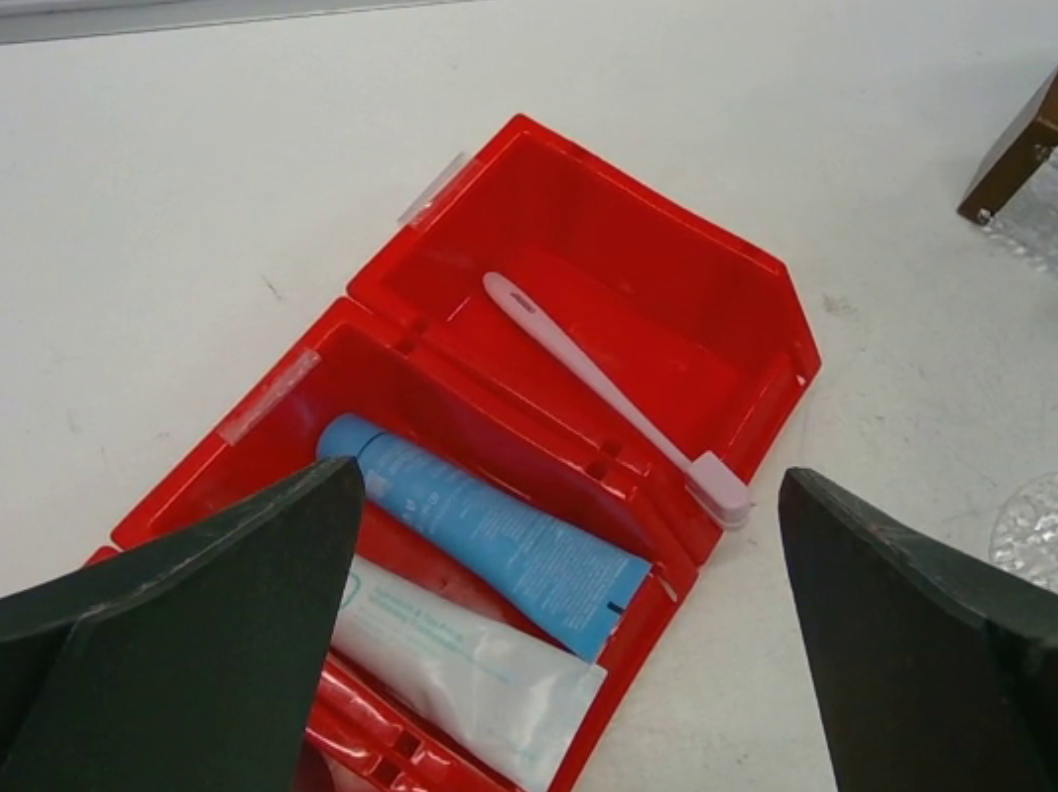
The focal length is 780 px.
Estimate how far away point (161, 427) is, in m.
0.356
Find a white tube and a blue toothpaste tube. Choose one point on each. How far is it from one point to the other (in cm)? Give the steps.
White tube: at (507, 691), depth ≈ 27.8 cm
Blue toothpaste tube: at (568, 580), depth ≈ 30.0 cm
Difference across the image ≈ 4.1 cm
Depth difference = 30.0 - 27.8 = 2.2 cm
Distance = sqrt(difference across the image^2 + depth difference^2) = sqrt(4.1^2 + 2.2^2) = 4.7 cm
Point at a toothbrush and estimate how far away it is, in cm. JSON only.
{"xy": [723, 493], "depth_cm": 29.1}
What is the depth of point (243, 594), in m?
0.102
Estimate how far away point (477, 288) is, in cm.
38.3
